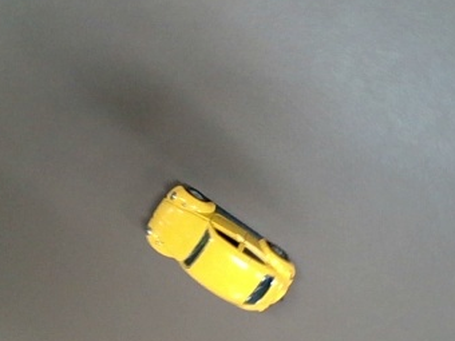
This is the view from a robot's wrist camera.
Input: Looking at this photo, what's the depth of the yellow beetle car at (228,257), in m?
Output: Around 0.329 m.
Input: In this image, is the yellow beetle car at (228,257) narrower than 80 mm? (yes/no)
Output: Yes
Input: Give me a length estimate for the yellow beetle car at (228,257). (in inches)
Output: I'd say 4.0 in.
